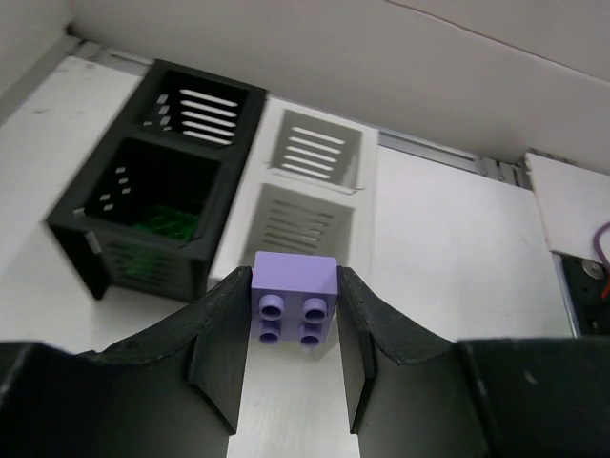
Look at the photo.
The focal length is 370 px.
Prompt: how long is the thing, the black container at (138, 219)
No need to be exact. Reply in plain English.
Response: The object referred to as the black container at (138, 219) is roughly 20 centimetres long.

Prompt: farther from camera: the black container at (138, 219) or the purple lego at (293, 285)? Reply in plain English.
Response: Out of the black container at (138, 219) and the purple lego at (293, 285), the one further from the camera is the black container.

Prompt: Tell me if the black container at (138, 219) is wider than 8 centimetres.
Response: Yep

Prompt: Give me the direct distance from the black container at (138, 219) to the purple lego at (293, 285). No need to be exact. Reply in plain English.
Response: Measured in 3D, the distance from the black container at (138, 219) to the purple lego at (293, 285) is 26 centimetres.

